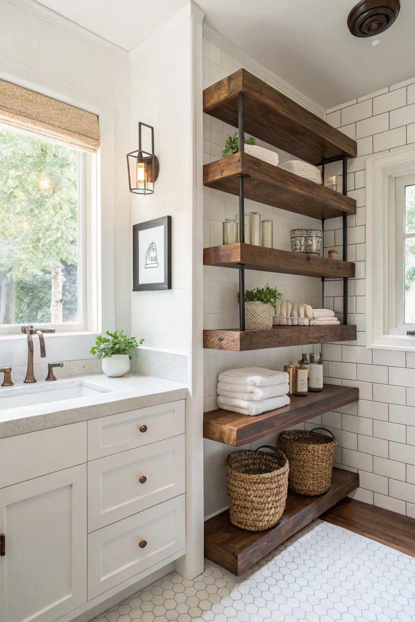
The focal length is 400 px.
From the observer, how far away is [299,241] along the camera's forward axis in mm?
2441

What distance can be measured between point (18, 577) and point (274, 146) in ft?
7.76

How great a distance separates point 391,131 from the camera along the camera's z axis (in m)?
2.41

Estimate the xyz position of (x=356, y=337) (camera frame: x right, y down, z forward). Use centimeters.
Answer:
(95, 17, 255)

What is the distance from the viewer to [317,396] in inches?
89.2

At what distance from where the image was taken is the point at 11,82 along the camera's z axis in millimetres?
1767

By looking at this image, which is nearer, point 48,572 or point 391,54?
point 48,572

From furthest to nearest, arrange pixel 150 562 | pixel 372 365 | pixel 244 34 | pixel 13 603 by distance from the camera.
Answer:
pixel 372 365 > pixel 244 34 > pixel 150 562 > pixel 13 603

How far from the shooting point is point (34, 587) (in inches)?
50.4

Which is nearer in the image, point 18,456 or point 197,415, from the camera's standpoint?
point 18,456

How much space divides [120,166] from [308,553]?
2.19 metres

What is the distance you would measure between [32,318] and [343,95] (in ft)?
7.52

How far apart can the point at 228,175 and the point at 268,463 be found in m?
1.50

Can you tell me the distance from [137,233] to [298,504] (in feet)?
5.55

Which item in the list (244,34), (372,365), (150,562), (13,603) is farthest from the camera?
(372,365)

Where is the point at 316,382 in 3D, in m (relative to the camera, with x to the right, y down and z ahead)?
(0.66, 0.43, 2.39)

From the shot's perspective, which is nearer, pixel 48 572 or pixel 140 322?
pixel 48 572

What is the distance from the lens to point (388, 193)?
251 centimetres

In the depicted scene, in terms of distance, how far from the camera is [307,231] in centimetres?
244

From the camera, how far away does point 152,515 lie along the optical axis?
5.32 ft

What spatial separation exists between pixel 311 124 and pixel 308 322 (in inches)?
42.7

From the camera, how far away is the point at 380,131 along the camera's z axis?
8.05 ft

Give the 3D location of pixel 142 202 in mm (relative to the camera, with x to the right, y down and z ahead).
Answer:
(-347, -575, 2117)
